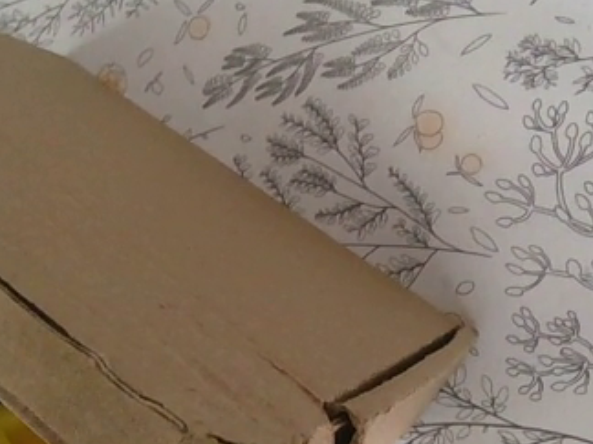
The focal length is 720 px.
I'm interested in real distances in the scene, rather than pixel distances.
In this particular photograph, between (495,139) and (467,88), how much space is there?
0.020 meters

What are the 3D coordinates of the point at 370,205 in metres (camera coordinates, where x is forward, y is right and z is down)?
(0.255, 0.026, -0.006)

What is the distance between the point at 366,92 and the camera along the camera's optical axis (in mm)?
257

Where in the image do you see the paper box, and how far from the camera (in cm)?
[43,284], 10.7 cm

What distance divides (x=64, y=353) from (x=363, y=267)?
0.155 meters

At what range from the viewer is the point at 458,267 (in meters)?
0.242

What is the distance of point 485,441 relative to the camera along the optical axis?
0.772 ft

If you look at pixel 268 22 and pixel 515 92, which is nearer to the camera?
pixel 515 92

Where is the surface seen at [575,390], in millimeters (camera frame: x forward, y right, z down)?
(227, 89, 54)

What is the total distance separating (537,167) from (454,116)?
1.27 inches

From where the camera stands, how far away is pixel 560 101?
0.769ft

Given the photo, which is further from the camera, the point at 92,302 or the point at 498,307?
the point at 498,307

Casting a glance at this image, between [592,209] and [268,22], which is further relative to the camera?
[268,22]

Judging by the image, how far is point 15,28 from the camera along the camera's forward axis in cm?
31.6

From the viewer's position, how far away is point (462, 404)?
23.9cm

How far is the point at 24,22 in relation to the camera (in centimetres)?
31.4

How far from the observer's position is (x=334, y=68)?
0.861ft

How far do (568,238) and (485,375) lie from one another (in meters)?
0.052
